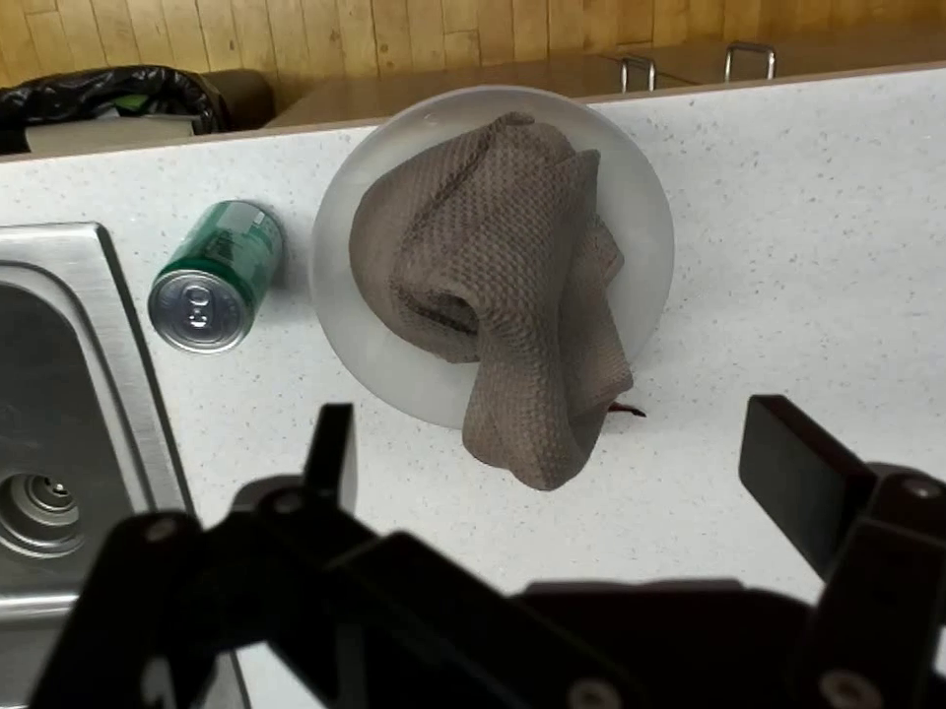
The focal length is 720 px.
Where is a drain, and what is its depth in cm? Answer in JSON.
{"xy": [29, 510], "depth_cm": 76.9}
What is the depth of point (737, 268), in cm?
48.3
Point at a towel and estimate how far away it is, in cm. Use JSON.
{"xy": [484, 249], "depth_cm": 35.0}
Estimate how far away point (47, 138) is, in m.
0.842
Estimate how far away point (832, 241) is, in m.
0.474
